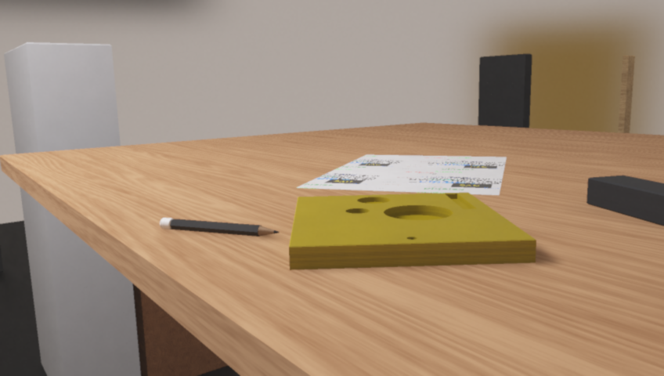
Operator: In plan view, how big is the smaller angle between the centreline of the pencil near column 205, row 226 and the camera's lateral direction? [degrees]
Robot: 21
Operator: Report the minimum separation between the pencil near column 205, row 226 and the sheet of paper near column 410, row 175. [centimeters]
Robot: 18.7
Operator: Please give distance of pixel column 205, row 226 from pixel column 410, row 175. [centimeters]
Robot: 31.9
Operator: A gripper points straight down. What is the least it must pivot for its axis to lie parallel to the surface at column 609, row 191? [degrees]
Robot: 0
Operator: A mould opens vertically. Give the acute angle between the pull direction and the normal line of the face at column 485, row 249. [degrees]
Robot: 90
